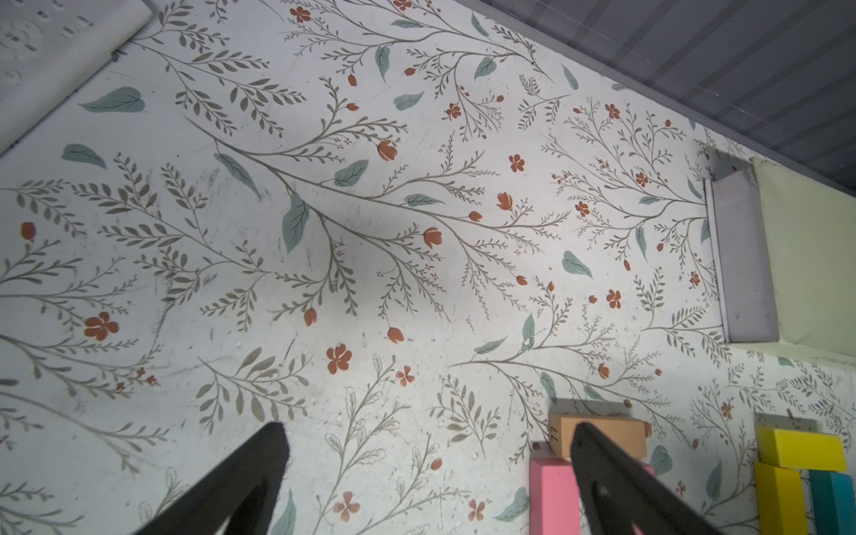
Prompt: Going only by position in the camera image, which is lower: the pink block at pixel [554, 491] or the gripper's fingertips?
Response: The pink block at pixel [554, 491] is lower in the camera image.

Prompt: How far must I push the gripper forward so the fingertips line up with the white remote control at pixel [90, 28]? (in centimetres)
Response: That'd be 16.2 centimetres.

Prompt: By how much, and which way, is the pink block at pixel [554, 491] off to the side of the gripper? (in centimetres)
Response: Probably 8.3 centimetres to the right.

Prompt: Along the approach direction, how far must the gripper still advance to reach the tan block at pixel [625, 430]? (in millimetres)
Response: 85 millimetres from the fingertips.

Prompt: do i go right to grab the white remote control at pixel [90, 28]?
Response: no

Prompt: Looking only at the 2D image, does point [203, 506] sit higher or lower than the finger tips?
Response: In the 2D image, point [203, 506] appears lower than the finger tips.

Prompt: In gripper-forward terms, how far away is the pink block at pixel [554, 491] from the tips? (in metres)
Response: 0.051 metres or so.

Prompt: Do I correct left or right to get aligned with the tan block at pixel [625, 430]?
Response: The answer is right.

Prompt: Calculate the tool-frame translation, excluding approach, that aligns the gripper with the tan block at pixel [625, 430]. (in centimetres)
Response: The sideways and vertical offset from the gripper's axis to the tan block at pixel [625, 430] is 14.7 centimetres to the right and 11.4 centimetres down.

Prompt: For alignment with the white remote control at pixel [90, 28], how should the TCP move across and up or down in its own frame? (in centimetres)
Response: You'd move 20.5 centimetres to the left and 12.7 centimetres up.

